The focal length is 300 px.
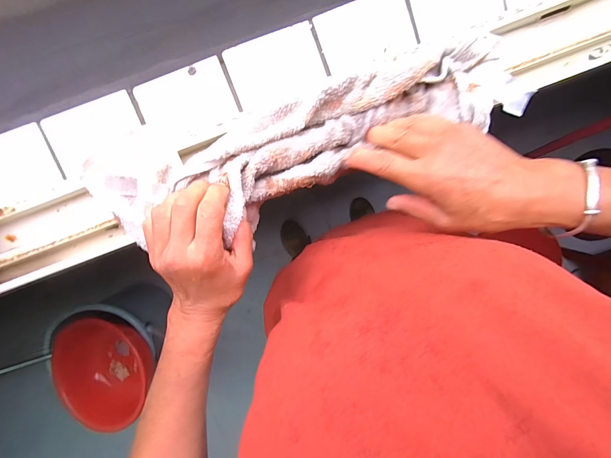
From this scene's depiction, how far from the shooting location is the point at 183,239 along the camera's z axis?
25.4 cm

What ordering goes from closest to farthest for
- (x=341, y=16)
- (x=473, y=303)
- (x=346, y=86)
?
(x=473, y=303), (x=346, y=86), (x=341, y=16)

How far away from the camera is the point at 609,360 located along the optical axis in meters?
0.140

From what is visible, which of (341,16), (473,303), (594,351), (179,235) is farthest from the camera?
(341,16)

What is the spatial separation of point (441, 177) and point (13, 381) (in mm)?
2195

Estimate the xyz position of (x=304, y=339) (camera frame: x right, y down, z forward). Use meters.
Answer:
(0.000, 0.087, 0.236)

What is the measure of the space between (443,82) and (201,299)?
12.46 inches

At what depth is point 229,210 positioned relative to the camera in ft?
0.920

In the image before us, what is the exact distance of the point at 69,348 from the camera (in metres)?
0.925

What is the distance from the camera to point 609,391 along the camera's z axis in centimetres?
13.0

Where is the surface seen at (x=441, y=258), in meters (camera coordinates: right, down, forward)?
(0.105, 0.022, 0.229)

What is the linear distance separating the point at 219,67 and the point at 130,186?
0.529ft

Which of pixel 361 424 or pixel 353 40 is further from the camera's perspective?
pixel 353 40

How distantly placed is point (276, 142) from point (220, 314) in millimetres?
182

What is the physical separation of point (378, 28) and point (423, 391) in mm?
351

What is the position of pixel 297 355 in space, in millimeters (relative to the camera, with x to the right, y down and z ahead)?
(-6, 98, 232)

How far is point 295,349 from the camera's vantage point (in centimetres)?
23.7

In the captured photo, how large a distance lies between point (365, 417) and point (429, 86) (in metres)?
0.281

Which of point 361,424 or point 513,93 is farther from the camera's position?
point 513,93

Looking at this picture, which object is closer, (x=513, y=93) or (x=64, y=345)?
(x=513, y=93)

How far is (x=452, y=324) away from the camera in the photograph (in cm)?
17.6

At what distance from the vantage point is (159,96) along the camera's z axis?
0.331m

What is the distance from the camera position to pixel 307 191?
1.235 m
